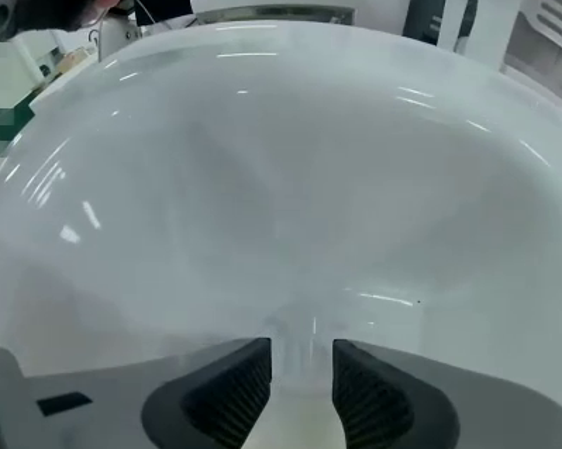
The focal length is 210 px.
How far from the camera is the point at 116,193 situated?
16.4 cm

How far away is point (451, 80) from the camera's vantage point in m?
0.102

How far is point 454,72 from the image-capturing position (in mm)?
101

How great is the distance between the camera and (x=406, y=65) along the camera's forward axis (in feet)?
0.354

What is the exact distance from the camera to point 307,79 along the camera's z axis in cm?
12.5

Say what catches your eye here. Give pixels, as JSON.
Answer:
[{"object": "bottle", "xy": [289, 446]}]
